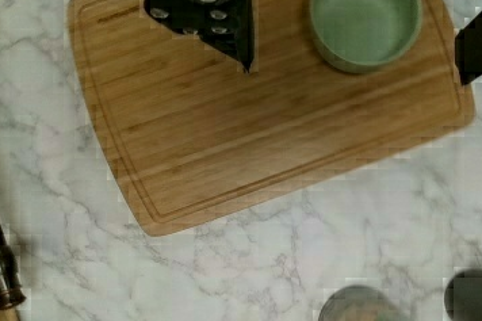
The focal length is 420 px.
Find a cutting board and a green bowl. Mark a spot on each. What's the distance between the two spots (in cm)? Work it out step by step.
Cutting board: pixel (221, 137), depth ≈ 47.5 cm
Green bowl: pixel (366, 26), depth ≈ 47.2 cm
Offset in the image plane ≈ 20.6 cm
Depth offset = 47.5 - 47.2 = 0.3 cm
Total distance = sqrt(offset in the image plane^2 + depth offset^2) = sqrt(20.6^2 + 0.3^2) = 20.6 cm
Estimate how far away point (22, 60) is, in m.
0.49
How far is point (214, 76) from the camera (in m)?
0.48
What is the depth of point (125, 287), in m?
0.48
